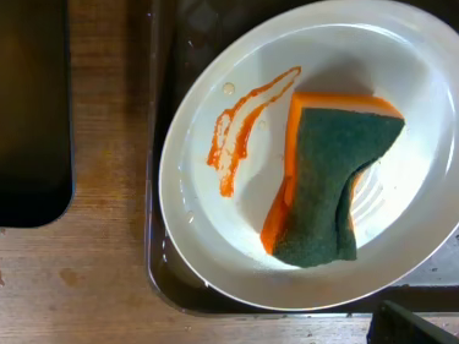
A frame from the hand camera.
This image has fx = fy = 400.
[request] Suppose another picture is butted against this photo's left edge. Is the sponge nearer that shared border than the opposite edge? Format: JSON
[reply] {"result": "no"}
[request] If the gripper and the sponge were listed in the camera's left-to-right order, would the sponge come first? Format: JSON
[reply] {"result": "no"}
